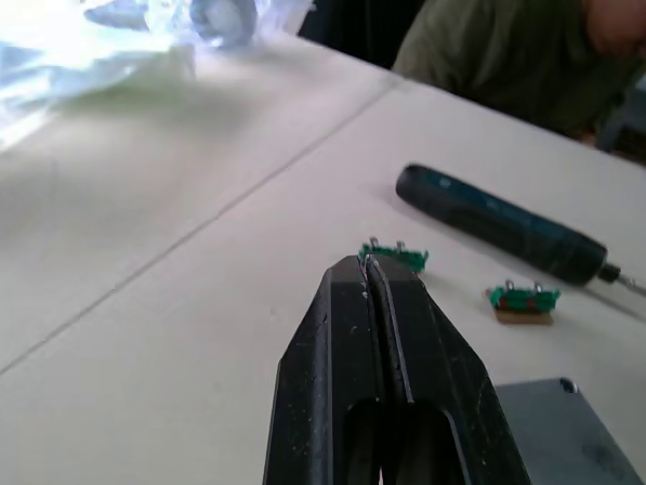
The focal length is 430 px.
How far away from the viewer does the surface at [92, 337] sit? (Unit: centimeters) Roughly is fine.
about 23 cm
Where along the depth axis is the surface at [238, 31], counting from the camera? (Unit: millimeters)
about 467 mm
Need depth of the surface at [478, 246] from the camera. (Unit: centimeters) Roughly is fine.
about 35 cm
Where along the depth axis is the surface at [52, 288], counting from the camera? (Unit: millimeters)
about 245 mm
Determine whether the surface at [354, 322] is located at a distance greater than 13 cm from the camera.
no
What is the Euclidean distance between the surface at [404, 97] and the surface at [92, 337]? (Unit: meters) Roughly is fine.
about 0.48 m
